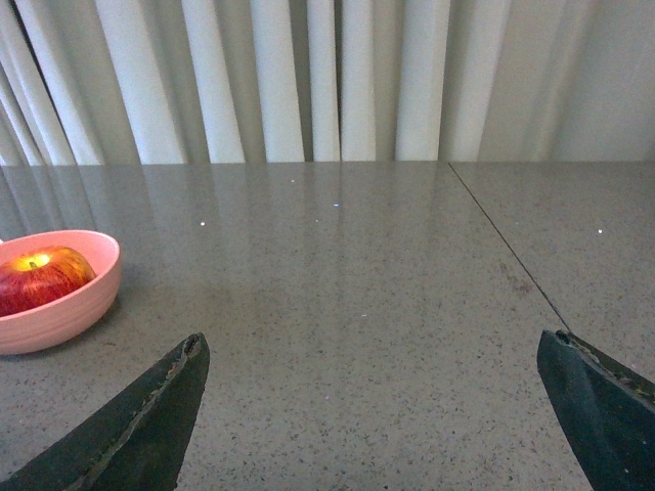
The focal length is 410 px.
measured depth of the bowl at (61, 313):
0.30 meters.
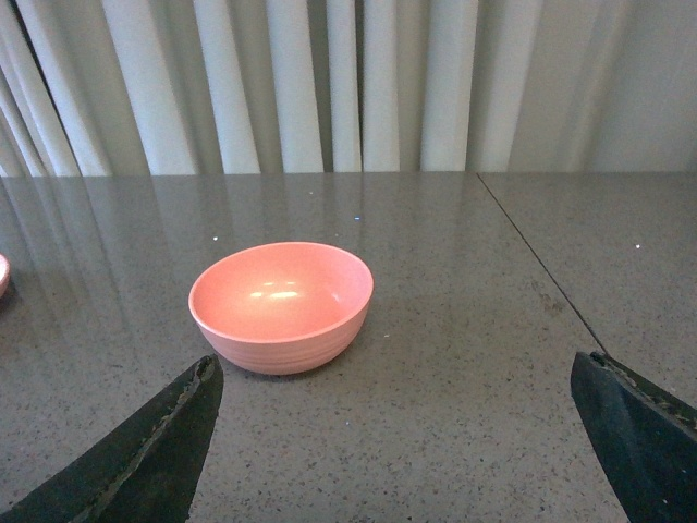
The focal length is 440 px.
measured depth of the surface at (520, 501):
0.23 meters.
